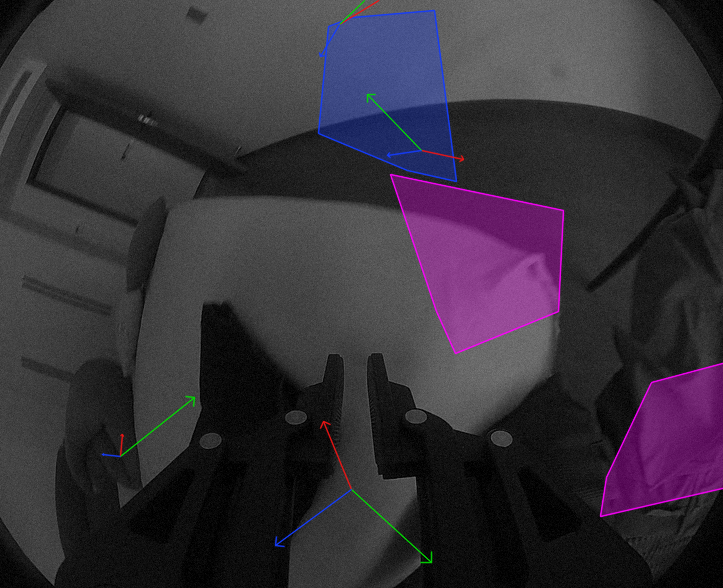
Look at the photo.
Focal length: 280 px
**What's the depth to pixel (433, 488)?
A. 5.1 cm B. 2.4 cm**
A

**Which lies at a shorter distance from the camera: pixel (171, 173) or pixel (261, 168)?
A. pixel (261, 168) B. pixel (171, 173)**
A

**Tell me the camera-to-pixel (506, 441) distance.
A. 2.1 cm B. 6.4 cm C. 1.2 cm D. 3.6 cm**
B

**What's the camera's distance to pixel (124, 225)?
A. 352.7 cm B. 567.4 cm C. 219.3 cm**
C

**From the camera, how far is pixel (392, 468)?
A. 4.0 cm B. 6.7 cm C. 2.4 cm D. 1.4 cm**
B

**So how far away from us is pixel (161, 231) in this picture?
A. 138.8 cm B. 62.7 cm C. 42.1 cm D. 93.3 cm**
D

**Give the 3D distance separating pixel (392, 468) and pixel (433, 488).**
1.8 cm

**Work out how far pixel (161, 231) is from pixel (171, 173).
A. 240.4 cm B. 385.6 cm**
A

